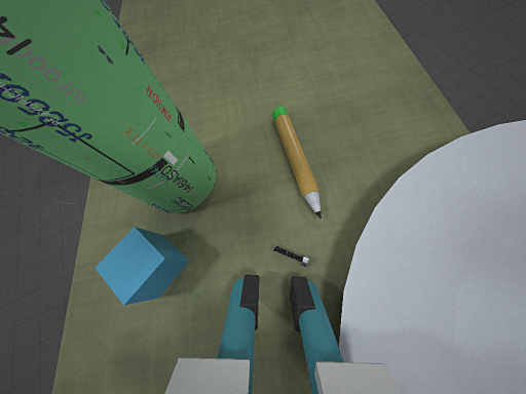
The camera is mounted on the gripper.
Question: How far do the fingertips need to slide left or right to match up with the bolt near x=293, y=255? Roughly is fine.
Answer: Right: 1 centimetre.

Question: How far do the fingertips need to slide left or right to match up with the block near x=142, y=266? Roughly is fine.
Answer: Left: 7 centimetres.

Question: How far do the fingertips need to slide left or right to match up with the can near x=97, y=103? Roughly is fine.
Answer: Left: 6 centimetres.

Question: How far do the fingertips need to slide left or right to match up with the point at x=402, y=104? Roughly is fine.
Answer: Right: 10 centimetres.

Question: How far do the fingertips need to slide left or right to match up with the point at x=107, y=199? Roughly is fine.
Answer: Left: 13 centimetres.

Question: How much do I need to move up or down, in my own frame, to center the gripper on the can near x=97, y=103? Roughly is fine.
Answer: Up: 9 centimetres.

